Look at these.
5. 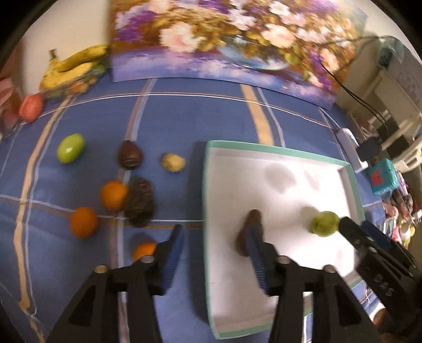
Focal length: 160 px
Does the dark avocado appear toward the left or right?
left
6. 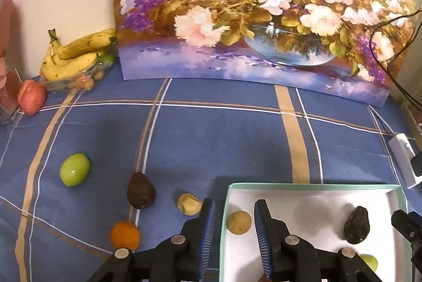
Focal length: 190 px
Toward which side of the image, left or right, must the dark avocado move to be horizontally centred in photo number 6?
right
